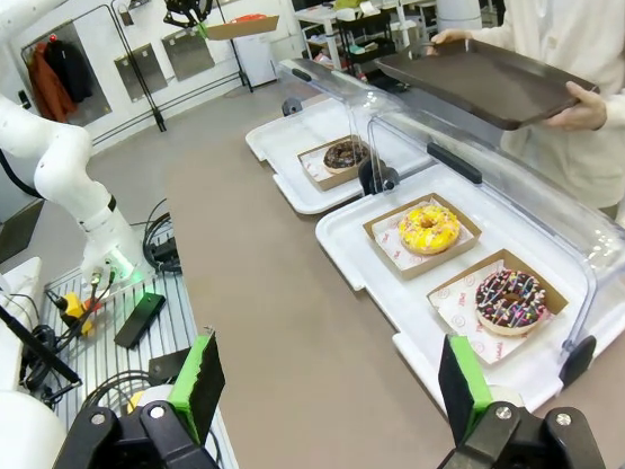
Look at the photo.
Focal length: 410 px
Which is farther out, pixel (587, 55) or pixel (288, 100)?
Pixel (288, 100).
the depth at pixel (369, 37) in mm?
3116 millimetres.
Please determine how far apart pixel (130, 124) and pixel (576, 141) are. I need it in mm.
4316 millimetres.
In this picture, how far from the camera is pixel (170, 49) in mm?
3775 millimetres.
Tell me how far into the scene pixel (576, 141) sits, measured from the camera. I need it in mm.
606 millimetres.
